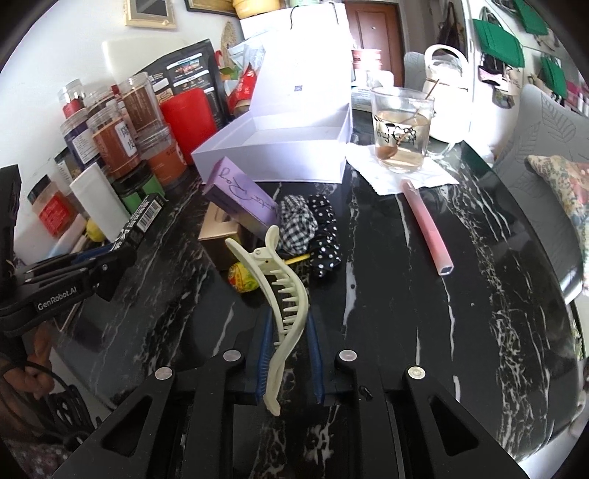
What's the additional depth of the surface at x=160, y=242 compared with the surface at x=338, y=398 in m? 0.206 meters.
If I drew a straight line from the surface at x=160, y=242 to the surface at x=303, y=191, how long would it be in m? 0.199 meters.
Please estimate how far the surface at x=233, y=292 lies from the surface at x=114, y=159. (Unit: m) 0.289 meters.
